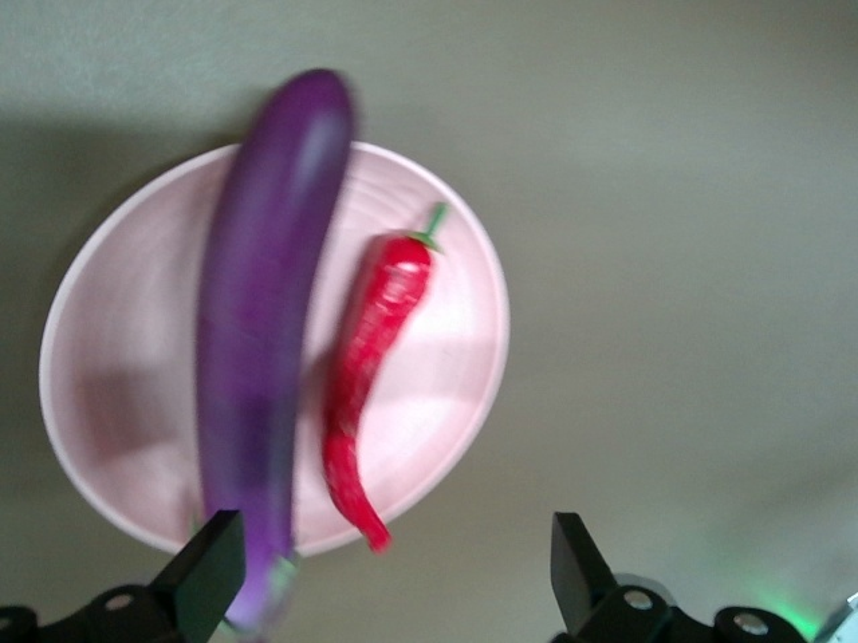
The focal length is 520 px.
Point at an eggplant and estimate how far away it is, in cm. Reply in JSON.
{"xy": [287, 173], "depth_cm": 17.5}
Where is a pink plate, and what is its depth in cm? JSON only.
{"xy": [117, 344], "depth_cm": 20.1}
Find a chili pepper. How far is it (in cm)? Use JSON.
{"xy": [394, 273], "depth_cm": 22.8}
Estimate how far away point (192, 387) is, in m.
0.225
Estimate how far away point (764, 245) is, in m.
0.405
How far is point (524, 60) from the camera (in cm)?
25.3
